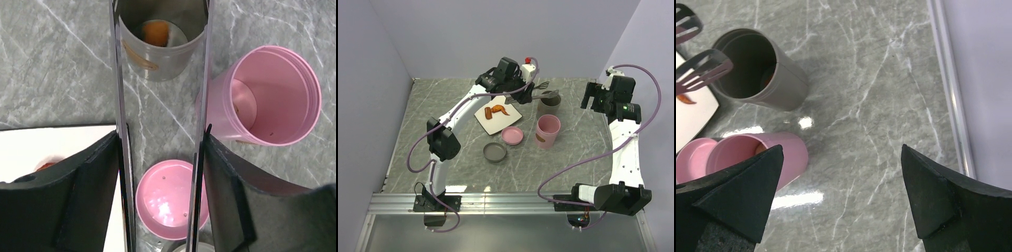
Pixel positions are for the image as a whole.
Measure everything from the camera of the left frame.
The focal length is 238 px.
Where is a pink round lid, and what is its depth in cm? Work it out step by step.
Pixel: (163, 201)
Opposite edges: (159, 236), (166, 160)
Span in pixels = sqrt((166 - 159)^2 + (236 - 160)^2) = 76 px
Real span ≈ 10.7 cm
Distance = focal length * real span / span in pixels = 238 * 10.7 / 76 = 33.5 cm
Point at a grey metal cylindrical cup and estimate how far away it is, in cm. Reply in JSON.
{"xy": [160, 68], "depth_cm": 30.7}
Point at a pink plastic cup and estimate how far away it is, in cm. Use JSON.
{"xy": [220, 114], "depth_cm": 27.3}
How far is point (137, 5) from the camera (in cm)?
30.9
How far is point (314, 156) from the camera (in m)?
0.409
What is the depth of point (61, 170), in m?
0.084
